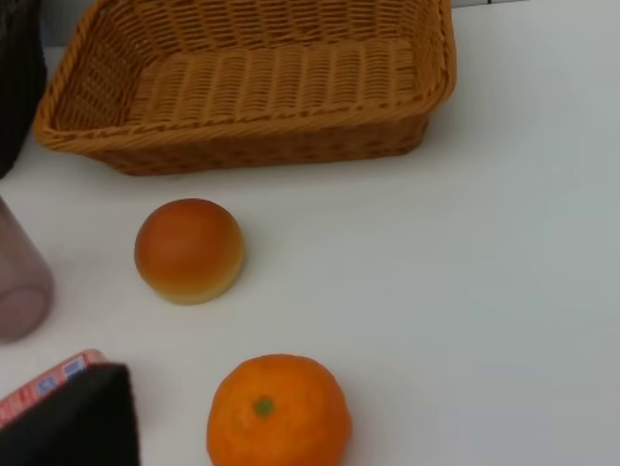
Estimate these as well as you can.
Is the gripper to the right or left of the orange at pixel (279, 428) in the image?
right

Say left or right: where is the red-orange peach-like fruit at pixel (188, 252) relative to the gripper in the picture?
left

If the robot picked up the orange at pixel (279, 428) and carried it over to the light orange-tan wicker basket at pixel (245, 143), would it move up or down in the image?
up

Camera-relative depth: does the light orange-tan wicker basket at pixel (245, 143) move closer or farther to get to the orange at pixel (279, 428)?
closer

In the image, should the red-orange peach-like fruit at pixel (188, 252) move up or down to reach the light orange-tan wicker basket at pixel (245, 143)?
up

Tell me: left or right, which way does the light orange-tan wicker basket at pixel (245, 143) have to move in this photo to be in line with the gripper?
right

